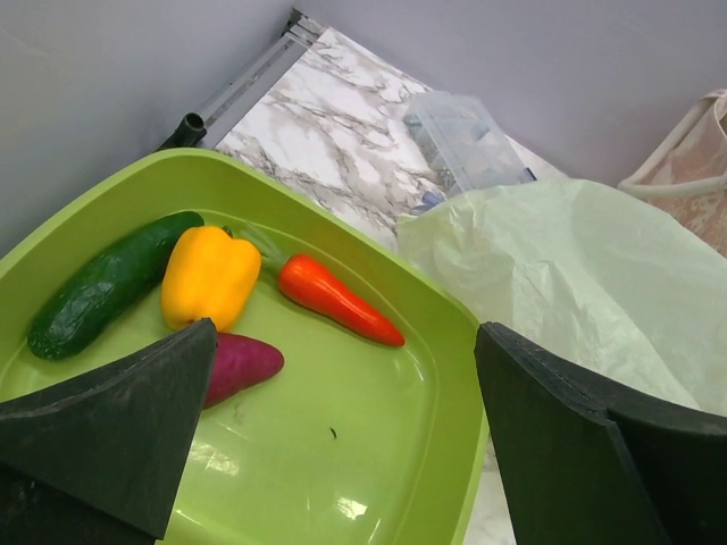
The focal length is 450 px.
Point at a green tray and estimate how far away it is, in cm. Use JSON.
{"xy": [357, 447], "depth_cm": 39.1}
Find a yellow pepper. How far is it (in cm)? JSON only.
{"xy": [212, 269], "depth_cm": 34.5}
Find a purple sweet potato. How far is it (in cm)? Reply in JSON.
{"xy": [245, 362], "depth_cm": 34.8}
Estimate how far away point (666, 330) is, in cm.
36.1
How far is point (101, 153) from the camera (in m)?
0.407
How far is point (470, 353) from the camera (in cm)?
41.1
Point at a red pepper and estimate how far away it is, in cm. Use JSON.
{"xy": [307, 283], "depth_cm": 41.4}
